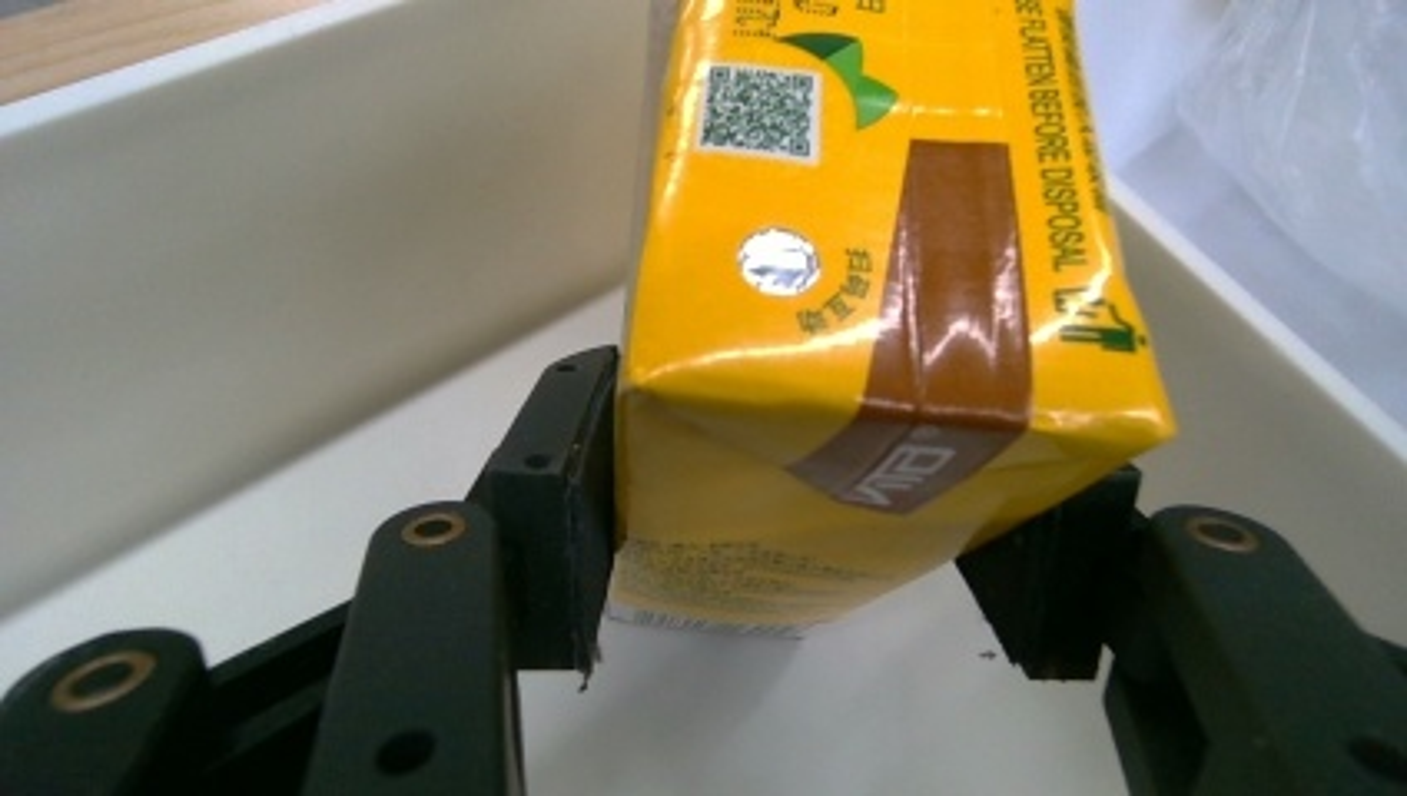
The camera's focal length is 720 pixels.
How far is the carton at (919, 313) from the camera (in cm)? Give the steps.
Physical size ~ 4.2 cm
Opposite edges: (628, 313), (1139, 313)
Apparent size = 1139 - 628 = 511 px
Depth = focal length * physical size / apparent size = 720 * 4.2 / 511 = 5.9 cm
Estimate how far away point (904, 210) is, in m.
0.06
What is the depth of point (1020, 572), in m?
0.08
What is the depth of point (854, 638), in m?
0.15
